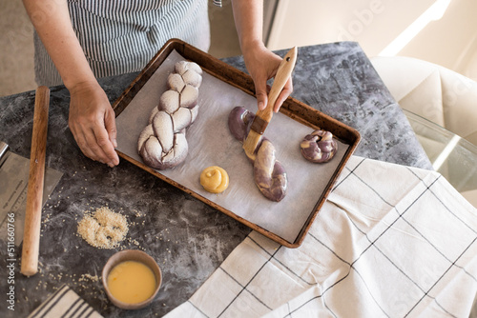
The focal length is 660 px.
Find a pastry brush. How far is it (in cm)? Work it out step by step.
Pixel: (272, 98)
Opposite edges: (247, 155), (296, 47)
Span in the image = √((296 - 247)² + (155 - 47)²) = 119 px
Actual span ≈ 22.5 cm
Distance from the camera = focal length · actual span / span in the image = 660 · 22.5 / 119 = 124.8 cm
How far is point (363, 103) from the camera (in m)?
1.415
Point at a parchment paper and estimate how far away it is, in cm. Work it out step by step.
Pixel: (233, 154)
Opposite edges: (135, 95), (315, 202)
Span in the image = √((315 - 135)² + (202 - 95)²) = 209 px
Actual span ≈ 40.6 cm
Distance from the camera = focal length · actual span / span in the image = 660 · 40.6 / 209 = 128.2 cm
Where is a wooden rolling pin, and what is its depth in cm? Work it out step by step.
Pixel: (35, 183)
Opposite edges: (28, 274), (43, 86)
Span in the image = √((43 - 28)² + (274 - 86)²) = 189 px
Actual span ≈ 33.6 cm
Distance from the camera = focal length · actual span / span in the image = 660 · 33.6 / 189 = 117.3 cm
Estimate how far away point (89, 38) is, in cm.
131.5
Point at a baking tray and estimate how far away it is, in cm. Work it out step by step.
Pixel: (246, 89)
Opposite edges: (137, 77), (328, 193)
Span in the image = √((328 - 137)² + (193 - 77)²) = 223 px
Actual span ≈ 44.9 cm
Distance from the camera = focal length · actual span / span in the image = 660 · 44.9 / 223 = 132.9 cm
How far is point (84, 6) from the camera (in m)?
1.256
